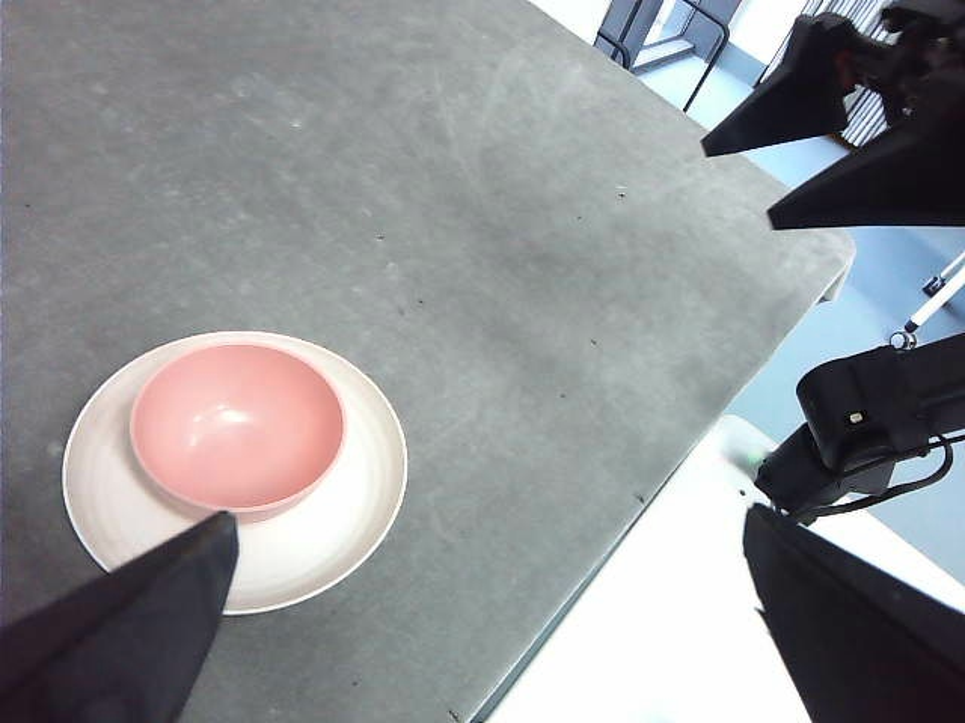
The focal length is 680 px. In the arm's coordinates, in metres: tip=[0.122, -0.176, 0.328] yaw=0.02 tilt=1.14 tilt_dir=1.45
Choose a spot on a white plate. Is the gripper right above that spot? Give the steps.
White plate: at (299, 550)
Spot straight below the gripper: below the picture
Gap right in the picture ~ -0.040 m
Gap up in the picture ~ 0.149 m
Picture right, in the arm's axes = (cos(yaw), sin(yaw)) = (cos(0.02), sin(0.02)) = (1.000, 0.020)
Picture up, in the arm's axes = (-sin(yaw), cos(yaw)) = (-0.020, 1.000)
Move = gap right * picture right + gap up * picture up = -0.040 * (1.000, 0.020) + 0.149 * (-0.020, 1.000) = (-0.043, 0.148) m
Goal = tip + move = (0.122, -0.176) + (-0.043, 0.148) = (0.079, -0.028) m
Distance to move = sqrt((-0.043)**2 + 0.148**2) = 0.154 m
Lined up (within 0.02 m)? 0.154 >= 0.02, so no
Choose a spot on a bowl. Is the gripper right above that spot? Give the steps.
Bowl: at (235, 422)
Spot straight below the gripper: below the picture
Gap right in the picture ~ -0.099 m
Gap up in the picture ~ 0.233 m
Picture right, in the arm's axes = (cos(yaw), sin(yaw)) = (cos(0.02), sin(0.02)) = (1.000, 0.020)
Picture up, in the arm's axes = (-sin(yaw), cos(yaw)) = (-0.020, 1.000)
Move = gap right * picture right + gap up * picture up = -0.099 * (1.000, 0.020) + 0.233 * (-0.020, 1.000) = (-0.104, 0.231) m
Goal = tip + move = (0.122, -0.176) + (-0.104, 0.231) = (0.018, 0.055) m
Distance to move = sqrt((-0.104)**2 + 0.231**2) = 0.253 m
Lined up (within 0.02 m)? 0.253 >= 0.02, so no
